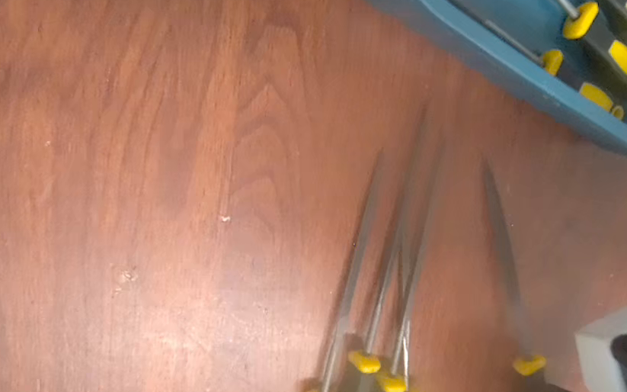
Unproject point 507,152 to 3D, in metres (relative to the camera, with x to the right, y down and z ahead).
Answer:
(0.101, -0.020, 0.268)

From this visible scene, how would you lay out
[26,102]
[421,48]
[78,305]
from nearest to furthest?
[26,102] < [78,305] < [421,48]

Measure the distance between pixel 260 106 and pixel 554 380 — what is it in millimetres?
248

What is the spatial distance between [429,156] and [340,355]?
4.07 inches

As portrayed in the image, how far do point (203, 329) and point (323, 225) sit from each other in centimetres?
7.0

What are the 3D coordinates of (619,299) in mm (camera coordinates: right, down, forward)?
(195, 63, 324)

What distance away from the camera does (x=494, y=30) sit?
24.5 cm

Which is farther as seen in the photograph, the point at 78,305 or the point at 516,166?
the point at 516,166

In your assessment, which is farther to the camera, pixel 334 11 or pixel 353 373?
pixel 353 373

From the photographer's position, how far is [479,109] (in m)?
0.257

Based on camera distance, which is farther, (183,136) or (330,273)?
(330,273)

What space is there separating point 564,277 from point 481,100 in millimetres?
120

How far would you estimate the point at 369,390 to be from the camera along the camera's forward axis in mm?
257

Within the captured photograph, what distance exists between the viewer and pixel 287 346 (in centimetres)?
24.7

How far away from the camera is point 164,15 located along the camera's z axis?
198 mm

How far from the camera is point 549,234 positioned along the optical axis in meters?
0.291

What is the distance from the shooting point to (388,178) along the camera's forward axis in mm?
247

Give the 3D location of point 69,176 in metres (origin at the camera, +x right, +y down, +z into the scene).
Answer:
(-0.094, -0.006, 0.198)

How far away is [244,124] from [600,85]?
18.8 centimetres

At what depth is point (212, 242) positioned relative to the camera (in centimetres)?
22.3

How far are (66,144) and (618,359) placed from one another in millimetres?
245

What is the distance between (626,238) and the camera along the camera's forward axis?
1.034 feet

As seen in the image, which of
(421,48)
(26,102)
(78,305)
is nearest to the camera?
(26,102)
